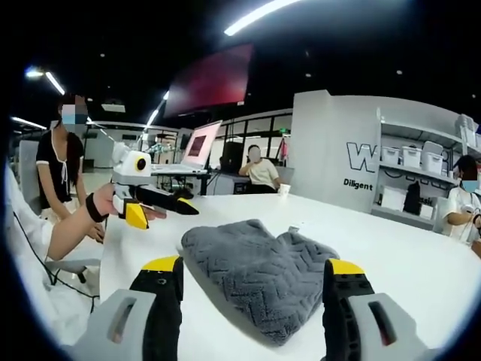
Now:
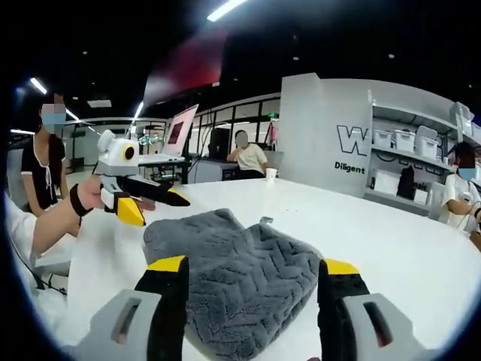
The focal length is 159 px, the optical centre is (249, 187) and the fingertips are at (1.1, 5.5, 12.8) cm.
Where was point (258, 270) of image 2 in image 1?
[293, 266]
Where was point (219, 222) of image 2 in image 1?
[251, 230]
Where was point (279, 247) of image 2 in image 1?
[307, 249]
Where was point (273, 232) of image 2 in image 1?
[301, 238]
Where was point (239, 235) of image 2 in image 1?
[273, 241]
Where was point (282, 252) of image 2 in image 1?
[310, 253]
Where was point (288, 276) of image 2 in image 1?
[315, 270]
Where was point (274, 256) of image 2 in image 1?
[304, 256]
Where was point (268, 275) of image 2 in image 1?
[300, 270]
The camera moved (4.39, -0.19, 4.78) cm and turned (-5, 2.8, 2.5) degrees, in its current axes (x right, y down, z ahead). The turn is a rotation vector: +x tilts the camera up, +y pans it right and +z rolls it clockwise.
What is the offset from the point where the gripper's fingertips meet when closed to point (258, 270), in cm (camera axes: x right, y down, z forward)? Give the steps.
Same point in image 1: (293, 266)
Lens distortion: too large to triangulate
Depth ≈ 14.9 cm
Right of the camera ≈ 0.9 cm
Down from the camera ≈ 8.5 cm
Offset = (right, down, depth) − fingertips = (0.9, 8.5, 14.9) − (1.1, 5.5, 12.8) = (-0.2, 3.0, 2.1) cm
Between the fingers? no
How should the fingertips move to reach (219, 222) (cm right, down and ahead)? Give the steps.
Same point in image 1: (251, 230)
Lens distortion: small
Without the rotation = (251, 230) rotated by (5, -2.8, -2.5) degrees = (245, 215)
Shift in x = 245 − 219 = 26 px
Pixels from centre = 245 − 249 = -4 px
Depth = (focal length × move right − pixels from centre × move ahead) / shift = (159 × 4.39 − (-4) × 4.78) / 26 = (698.01 − (-19.12)) / 26 = 717.13 / 26 = 27.6 cm
Right of the camera ≈ -5.4 cm
Down from the camera ≈ 6.1 cm
Offset = (right, down, depth) − fingertips = (-5.4, 6.1, 27.6) − (1.1, 5.5, 12.8) = (-6.5, 0.6, 14.8) cm
Between the fingers? no
